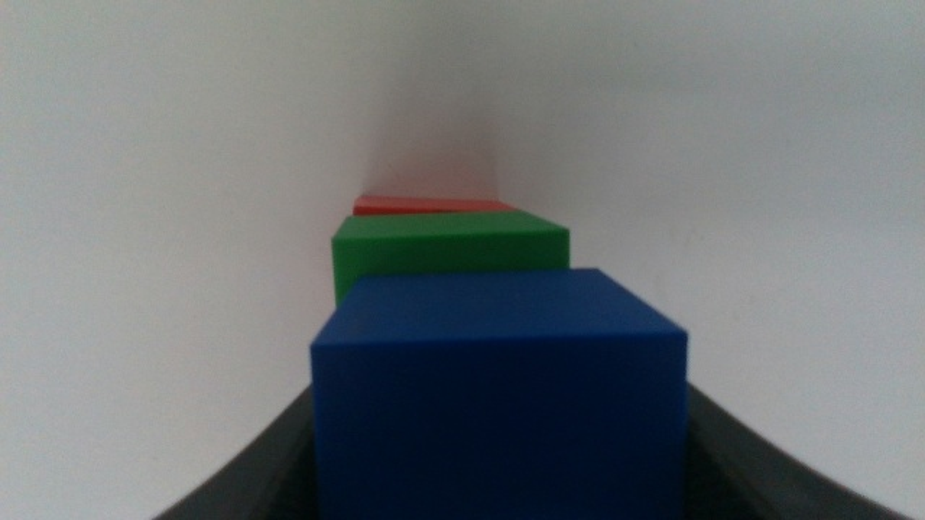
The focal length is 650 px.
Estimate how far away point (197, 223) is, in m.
0.22
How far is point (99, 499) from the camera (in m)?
0.23
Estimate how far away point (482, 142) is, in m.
0.23
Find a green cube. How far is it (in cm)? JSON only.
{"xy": [445, 247], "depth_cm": 14.7}
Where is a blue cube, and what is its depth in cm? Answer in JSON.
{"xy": [499, 390], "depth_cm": 9.3}
